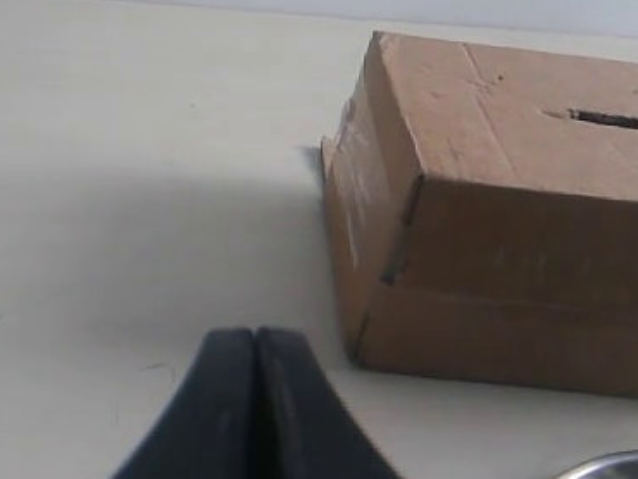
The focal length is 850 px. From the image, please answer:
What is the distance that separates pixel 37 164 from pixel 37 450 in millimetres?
194

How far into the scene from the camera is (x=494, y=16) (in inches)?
28.85

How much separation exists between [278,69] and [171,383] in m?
0.31

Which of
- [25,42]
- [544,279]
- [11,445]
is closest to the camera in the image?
[11,445]

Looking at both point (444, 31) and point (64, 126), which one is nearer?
point (64, 126)

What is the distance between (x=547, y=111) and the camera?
38.4 cm

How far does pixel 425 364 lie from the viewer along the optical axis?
0.38m

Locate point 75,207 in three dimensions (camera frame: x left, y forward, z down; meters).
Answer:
(0.129, 0.440, -0.017)

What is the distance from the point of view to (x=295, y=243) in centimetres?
45.1

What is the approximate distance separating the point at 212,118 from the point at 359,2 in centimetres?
22.4

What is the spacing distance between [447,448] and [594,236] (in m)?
0.10

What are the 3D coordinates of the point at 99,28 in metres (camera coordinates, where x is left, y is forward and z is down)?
(0.163, 0.611, -0.157)

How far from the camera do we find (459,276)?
350 mm

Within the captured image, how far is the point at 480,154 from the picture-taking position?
0.34m

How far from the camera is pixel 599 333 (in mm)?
375

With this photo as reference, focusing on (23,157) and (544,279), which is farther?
(23,157)

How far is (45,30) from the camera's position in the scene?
59.4 centimetres

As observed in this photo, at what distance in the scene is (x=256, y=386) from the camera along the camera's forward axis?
0.324ft

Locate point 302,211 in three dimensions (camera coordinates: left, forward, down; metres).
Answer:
(0.009, 0.476, -0.016)

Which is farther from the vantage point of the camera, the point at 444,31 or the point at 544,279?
the point at 444,31

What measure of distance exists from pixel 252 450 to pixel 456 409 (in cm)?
29.2

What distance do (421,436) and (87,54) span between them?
0.36 metres

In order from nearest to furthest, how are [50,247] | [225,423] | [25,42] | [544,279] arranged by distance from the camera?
[225,423] → [544,279] → [50,247] → [25,42]
